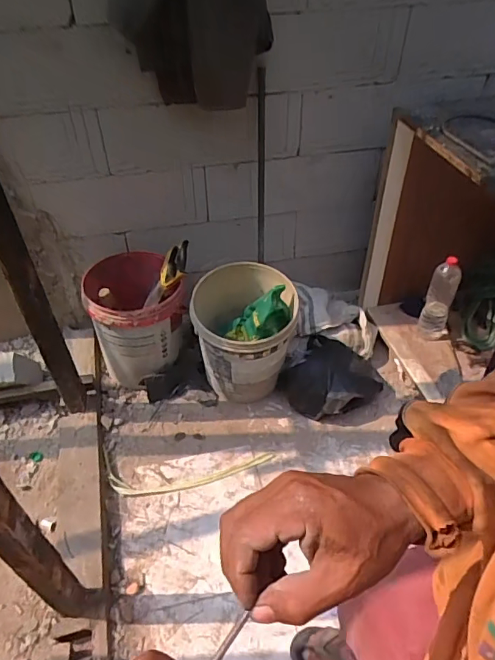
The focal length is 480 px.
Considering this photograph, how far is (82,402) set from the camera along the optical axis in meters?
1.567

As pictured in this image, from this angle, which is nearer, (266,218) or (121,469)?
(121,469)

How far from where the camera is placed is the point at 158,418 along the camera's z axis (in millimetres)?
1628

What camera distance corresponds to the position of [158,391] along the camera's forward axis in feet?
5.426

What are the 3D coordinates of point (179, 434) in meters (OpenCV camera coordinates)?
(-0.224, 0.344, 1.581)

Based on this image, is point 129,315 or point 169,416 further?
point 169,416

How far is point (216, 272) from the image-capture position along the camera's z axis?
4.826 ft

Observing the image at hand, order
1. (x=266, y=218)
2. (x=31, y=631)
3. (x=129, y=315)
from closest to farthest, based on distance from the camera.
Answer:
(x=31, y=631)
(x=129, y=315)
(x=266, y=218)

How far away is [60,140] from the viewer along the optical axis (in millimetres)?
1522

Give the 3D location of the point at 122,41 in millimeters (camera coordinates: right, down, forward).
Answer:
(-347, -802, 1335)

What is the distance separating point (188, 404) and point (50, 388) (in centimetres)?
48.1

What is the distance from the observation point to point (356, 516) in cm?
27.3

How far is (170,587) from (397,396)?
0.937 metres

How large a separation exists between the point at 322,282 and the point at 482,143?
976 mm

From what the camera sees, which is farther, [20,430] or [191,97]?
[20,430]

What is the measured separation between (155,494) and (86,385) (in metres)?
0.465

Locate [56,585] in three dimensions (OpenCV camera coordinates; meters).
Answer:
(-0.399, 0.535, 1.006)

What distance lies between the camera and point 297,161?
65.87 inches

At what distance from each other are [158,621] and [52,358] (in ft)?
2.557

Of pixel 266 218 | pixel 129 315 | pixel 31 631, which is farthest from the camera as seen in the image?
pixel 266 218

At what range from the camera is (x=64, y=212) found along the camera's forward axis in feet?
5.535

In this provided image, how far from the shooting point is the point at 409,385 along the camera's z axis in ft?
5.462

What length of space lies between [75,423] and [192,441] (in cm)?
38.6
